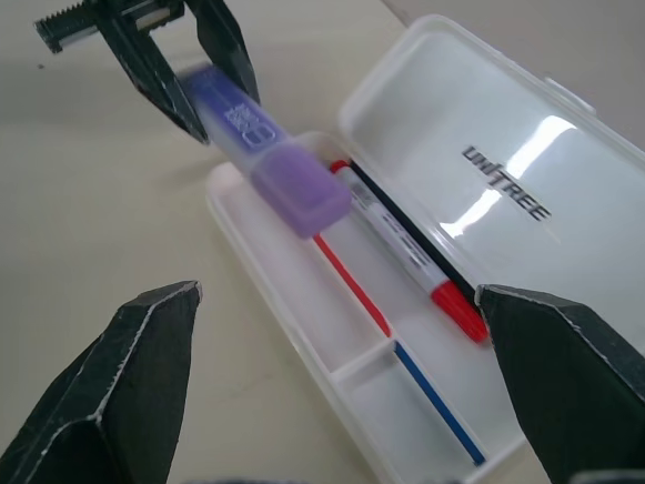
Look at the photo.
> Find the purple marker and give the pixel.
(263, 142)
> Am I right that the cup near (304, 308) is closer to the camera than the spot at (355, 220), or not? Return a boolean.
cup not found
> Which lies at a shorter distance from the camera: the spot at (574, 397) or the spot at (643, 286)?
the spot at (574, 397)
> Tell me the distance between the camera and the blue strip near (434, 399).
approx. 7.6 inches
